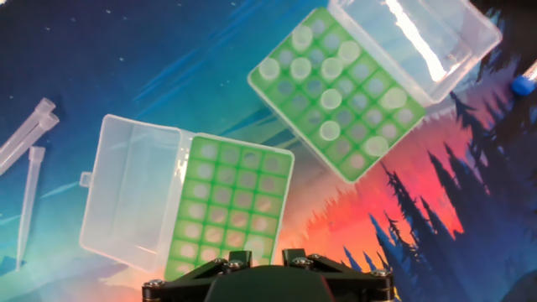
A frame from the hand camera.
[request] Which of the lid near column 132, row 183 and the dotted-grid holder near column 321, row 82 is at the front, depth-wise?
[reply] Going with the dotted-grid holder.
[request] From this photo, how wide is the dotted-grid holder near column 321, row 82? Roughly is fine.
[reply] Something like 8 cm.
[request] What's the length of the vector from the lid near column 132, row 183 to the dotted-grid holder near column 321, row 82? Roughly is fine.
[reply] Around 26 cm.
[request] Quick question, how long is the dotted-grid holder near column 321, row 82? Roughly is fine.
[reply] That's around 12 cm.
